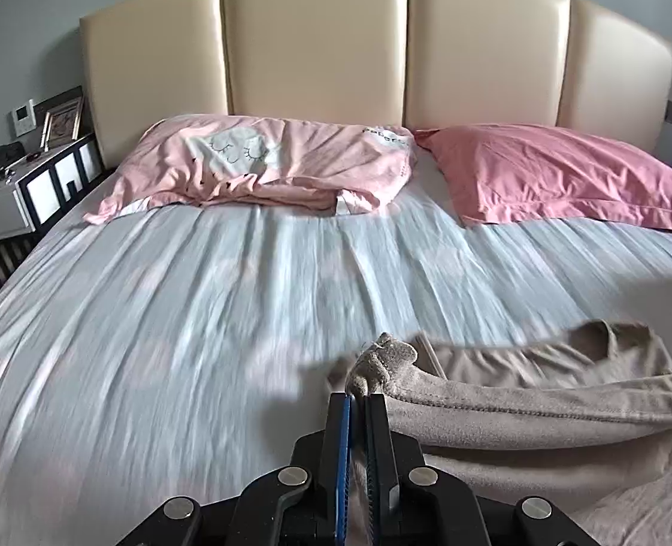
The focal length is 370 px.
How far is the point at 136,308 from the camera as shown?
0.431 m

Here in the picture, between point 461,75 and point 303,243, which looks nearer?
point 303,243

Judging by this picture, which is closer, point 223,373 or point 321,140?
point 223,373

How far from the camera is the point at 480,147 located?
68.2 centimetres

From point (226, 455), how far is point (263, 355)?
0.117 meters

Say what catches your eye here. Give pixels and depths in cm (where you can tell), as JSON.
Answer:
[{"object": "bed", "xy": [145, 352], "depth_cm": 37.1}, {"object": "beige garment", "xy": [565, 382]}]

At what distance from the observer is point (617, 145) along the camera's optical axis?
0.669 m

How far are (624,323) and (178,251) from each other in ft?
2.102

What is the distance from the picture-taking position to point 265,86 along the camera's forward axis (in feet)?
2.830

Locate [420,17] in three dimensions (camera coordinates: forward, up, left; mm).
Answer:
(750, 650, -200)

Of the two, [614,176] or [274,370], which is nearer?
[274,370]

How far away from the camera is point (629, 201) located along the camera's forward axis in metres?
0.606

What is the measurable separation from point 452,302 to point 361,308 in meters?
0.109

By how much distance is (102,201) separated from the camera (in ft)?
2.225

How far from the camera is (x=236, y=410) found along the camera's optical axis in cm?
31.3

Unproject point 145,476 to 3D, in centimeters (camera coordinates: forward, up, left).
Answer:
(25.3, -17.1, 16.9)

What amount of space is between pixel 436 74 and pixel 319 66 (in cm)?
29.9

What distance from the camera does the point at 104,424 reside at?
11.52 inches
